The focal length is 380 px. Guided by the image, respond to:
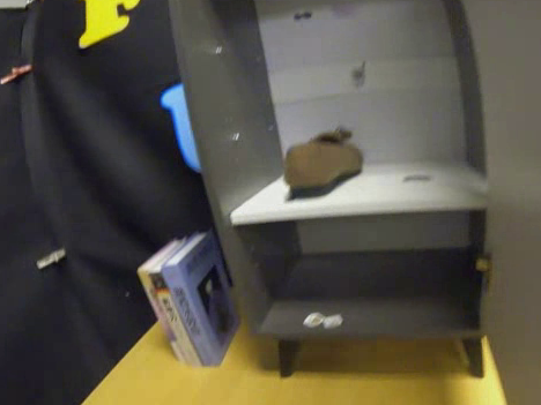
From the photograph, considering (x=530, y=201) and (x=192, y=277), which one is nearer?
(x=530, y=201)

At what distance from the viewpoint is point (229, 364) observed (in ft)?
2.106

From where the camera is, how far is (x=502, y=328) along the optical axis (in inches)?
13.23

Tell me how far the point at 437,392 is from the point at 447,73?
0.612 metres

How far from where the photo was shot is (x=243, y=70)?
58.7cm

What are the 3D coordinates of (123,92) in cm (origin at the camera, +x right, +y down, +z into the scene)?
(-37.9, -34.6, 89.8)

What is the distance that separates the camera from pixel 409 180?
0.525m

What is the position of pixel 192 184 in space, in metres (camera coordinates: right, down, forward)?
(-0.191, -0.059, 0.929)

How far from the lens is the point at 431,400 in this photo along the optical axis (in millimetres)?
423

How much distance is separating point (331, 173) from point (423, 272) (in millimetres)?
278

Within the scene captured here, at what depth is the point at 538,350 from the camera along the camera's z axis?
0.756 feet

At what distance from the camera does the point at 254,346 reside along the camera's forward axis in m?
0.684

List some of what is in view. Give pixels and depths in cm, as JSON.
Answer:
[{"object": "small pale scrap", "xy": [323, 321], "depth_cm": 52.1}, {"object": "grey shoe cabinet", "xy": [213, 103], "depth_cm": 49.4}]

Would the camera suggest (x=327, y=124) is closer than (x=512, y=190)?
No

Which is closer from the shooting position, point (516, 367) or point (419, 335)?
point (516, 367)

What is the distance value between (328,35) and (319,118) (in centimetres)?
18.9

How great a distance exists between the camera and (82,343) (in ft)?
3.180

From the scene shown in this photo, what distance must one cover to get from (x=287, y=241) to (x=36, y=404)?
85.1 centimetres
